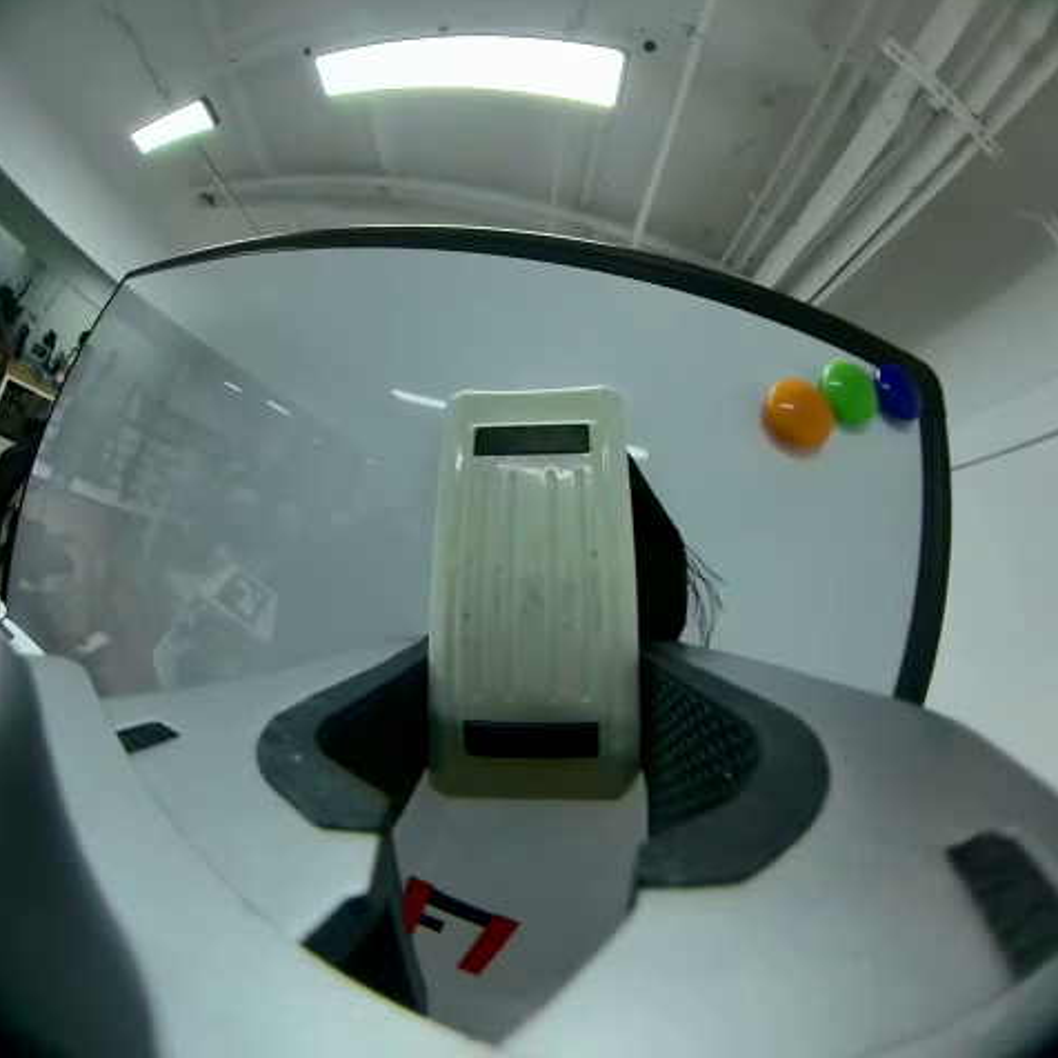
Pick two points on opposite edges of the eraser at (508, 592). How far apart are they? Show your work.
True size ≈ 5.2 cm
Opposite edges: (432, 592), (634, 592)
Apparent size = 634 - 432 = 202 px
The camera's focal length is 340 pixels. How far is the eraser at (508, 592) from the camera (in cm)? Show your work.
Depth = focal length × true size / apparent size = 340 × 5.2 / 202 = 8.8 cm
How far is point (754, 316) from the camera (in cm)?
13.7
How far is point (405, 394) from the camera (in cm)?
14.7
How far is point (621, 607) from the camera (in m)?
0.080
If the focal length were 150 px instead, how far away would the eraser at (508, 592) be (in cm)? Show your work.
Depth = focal length × true size / apparent size = 150 × 5.2 / 202 = 3.9 cm
